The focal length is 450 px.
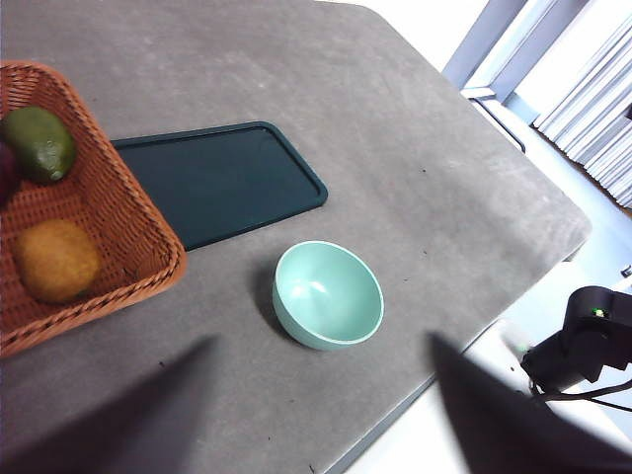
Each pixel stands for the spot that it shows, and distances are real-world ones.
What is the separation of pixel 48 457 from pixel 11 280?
14.60 inches

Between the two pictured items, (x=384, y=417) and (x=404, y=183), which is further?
(x=404, y=183)

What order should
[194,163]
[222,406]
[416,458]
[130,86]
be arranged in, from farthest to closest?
[130,86] > [194,163] > [416,458] > [222,406]

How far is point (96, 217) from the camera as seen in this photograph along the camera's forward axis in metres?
0.434

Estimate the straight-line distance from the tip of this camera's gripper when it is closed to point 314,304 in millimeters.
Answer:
377

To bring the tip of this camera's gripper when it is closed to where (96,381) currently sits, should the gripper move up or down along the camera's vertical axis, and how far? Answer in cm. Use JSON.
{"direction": "down", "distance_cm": 8.5}

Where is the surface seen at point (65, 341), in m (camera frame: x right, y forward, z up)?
(-0.211, 0.368, -0.085)

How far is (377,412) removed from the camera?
17.68 inches

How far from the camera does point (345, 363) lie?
1.536ft

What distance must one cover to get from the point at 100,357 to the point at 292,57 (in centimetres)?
64.5

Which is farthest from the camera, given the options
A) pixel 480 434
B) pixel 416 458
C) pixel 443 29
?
pixel 443 29

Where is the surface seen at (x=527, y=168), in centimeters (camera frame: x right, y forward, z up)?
(44.1, 97.2, 15.0)

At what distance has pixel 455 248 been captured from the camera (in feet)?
2.224

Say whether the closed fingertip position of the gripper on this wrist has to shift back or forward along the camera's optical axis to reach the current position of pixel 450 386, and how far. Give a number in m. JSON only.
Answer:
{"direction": "back", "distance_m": 0.020}

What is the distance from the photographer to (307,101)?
29.94 inches

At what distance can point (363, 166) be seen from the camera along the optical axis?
0.712 metres

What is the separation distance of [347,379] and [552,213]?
2.083 feet

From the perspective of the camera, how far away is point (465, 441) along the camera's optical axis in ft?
0.323

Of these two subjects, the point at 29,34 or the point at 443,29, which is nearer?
the point at 29,34

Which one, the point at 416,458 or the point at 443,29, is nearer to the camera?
the point at 416,458

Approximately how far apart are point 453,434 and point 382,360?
0.103 m

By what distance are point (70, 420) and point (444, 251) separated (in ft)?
1.661

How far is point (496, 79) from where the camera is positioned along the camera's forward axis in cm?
326.0

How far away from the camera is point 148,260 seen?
0.402 metres

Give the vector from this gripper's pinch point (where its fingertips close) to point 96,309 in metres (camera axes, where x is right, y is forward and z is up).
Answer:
(-0.169, 0.210, -0.024)

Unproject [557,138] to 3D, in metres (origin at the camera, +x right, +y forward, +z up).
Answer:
(1.709, 3.295, 0.723)

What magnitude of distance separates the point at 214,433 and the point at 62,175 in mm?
274
